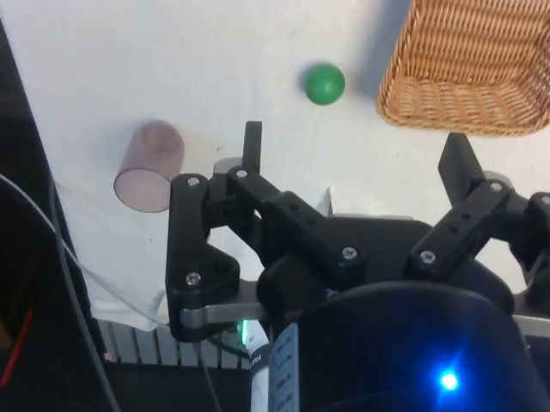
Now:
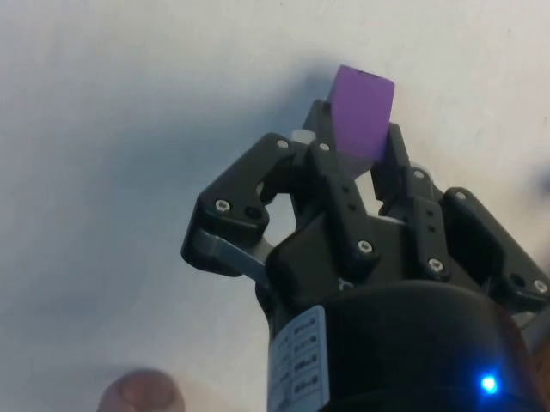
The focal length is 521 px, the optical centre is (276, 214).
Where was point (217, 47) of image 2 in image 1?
out of view
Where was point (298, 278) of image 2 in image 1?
moved
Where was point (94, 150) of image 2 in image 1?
out of view
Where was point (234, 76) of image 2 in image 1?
out of view
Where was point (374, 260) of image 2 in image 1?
moved
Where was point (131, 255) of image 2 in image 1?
[117, 37]
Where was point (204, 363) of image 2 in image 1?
[188, 110]
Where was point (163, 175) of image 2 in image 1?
out of view
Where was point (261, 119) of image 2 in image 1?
out of view
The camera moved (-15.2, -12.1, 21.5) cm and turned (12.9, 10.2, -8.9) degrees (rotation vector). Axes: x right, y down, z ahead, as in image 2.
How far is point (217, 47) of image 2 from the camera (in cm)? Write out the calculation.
In image 1: out of view, so can't triangulate
Depth ~ 26.5 cm
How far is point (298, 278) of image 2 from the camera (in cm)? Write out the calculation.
In image 1: it moved, so can't triangulate
Depth ~ 13.6 cm
